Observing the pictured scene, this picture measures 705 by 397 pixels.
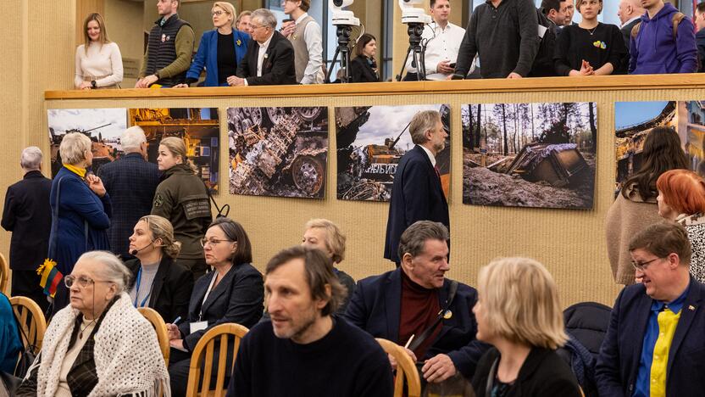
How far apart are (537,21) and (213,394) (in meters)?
3.43

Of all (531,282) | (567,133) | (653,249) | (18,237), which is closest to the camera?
(531,282)

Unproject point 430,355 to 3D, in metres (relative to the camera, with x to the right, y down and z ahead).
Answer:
(0.35, 0.70, 4.45)

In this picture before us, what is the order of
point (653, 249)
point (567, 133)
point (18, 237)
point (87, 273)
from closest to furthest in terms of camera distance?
point (653, 249), point (87, 273), point (567, 133), point (18, 237)

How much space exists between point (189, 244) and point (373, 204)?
128 centimetres

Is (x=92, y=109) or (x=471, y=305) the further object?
(x=92, y=109)

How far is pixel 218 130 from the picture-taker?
7.61m

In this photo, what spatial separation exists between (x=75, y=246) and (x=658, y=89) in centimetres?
397

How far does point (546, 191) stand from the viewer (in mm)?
5988

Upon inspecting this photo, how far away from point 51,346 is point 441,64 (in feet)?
13.3

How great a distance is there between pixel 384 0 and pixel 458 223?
1090 centimetres

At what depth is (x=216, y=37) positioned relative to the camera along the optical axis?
8.56 metres

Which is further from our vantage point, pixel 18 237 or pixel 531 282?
pixel 18 237

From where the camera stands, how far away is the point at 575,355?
13.8 feet

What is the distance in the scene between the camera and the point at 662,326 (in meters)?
3.77

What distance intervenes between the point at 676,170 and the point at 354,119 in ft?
8.82

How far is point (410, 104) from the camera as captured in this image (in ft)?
21.5

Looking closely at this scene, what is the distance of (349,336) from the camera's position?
313cm

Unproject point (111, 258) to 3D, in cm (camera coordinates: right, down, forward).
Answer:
(-109, 27, 449)

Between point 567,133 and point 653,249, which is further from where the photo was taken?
point 567,133

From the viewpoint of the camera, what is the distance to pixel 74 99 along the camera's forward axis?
8.77 m

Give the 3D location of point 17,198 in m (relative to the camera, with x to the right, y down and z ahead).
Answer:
(-2.53, 0.00, 7.50)

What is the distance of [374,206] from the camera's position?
6742mm
